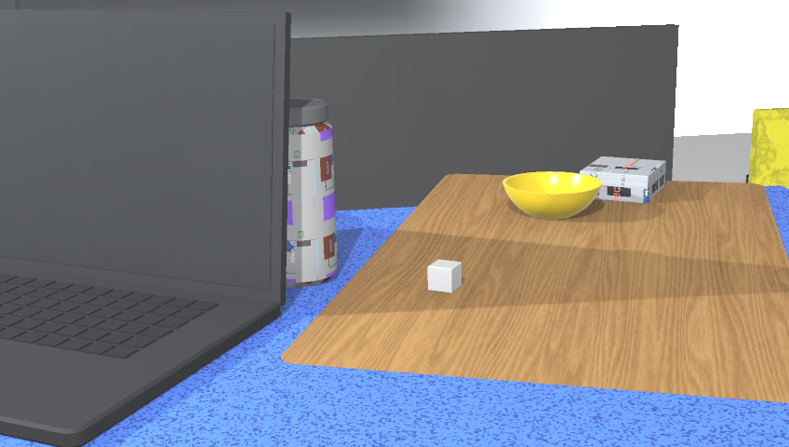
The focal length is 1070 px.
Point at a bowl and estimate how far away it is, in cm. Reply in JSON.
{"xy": [552, 201], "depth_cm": 100.8}
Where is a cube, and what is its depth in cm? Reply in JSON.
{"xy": [444, 276], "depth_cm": 83.0}
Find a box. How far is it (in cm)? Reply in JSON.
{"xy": [627, 178], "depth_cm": 108.6}
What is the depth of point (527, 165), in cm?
144.2
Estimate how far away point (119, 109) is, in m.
0.824
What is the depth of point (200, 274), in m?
0.811
